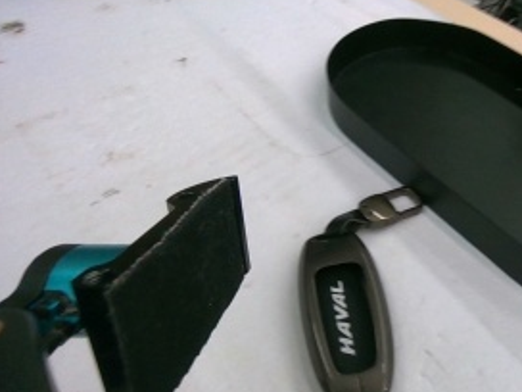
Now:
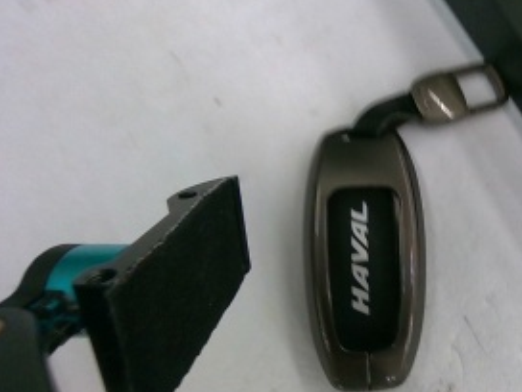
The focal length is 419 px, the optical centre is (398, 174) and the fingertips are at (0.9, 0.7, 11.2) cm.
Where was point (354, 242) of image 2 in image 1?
[336, 307]
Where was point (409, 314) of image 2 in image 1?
[383, 344]
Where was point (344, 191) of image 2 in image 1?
[324, 269]
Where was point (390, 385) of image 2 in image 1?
out of view
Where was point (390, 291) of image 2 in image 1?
[367, 332]
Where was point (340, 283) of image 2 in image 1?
[331, 333]
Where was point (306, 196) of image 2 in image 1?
[298, 284]
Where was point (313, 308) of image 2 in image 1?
[313, 353]
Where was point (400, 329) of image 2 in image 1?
[378, 356]
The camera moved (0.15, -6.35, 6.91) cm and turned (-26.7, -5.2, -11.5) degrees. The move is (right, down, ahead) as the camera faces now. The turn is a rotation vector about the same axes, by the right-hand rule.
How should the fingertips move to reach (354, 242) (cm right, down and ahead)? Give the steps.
Match in image 1: (336, 307)
Lens distortion: small
Corrected for the turn = (336, 307) rotated by (26.7, 5.2, 11.5) degrees = (371, 97)
Disparity in y = 97 - 242 = -145 px
Pixels from centre = 97 - 174 = -77 px
Depth = (focal length * move down - pixels from centre * move ahead) / disparity = (419 * (-6.35) - (-77) * 6.91) / (-145) = (-2660.65 - (-532.07)) / (-145) = -2128.58 / (-145) = 14.7 cm
Right of the camera = (x - centre x) * depth / focal length = (354 - 398) * 14.7 / 419 = -1.5 cm
Down from the camera = (y - centre y) * depth / focal length = (242 - 174) * 14.7 / 419 = 2.4 cm
Offset = (right, down, depth) - fingertips = (-1.5, 2.4, 14.7) - (0.9, 0.7, 11.2) = (-2.4, 1.7, 3.5) cm
Between the fingers? no
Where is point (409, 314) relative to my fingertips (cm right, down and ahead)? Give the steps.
Match in image 1: (383, 344)
Lens distortion: small
Corrected for the turn = (383, 344) rotated by (26.7, 5.2, 11.5) degrees = (409, 139)
Disparity in y = 139 - 314 = -175 px
Pixels from centre = 139 - 174 = -35 px
Depth = (focal length * move down - pixels from centre * move ahead) / disparity = (419 * (-6.35) - (-35) * 6.91) / (-175) = (-2660.65 - (-241.85)) / (-175) = -2418.8 / (-175) = 13.8 cm
Right of the camera = (x - centre x) * depth / focal length = (409 - 398) * 13.8 / 419 = 0.4 cm
Down from the camera = (y - centre y) * depth / focal length = (314 - 174) * 13.8 / 419 = 4.6 cm
Offset = (right, down, depth) - fingertips = (0.4, 4.6, 13.8) - (0.9, 0.7, 11.2) = (-0.5, 3.9, 2.6) cm
Between the fingers? no
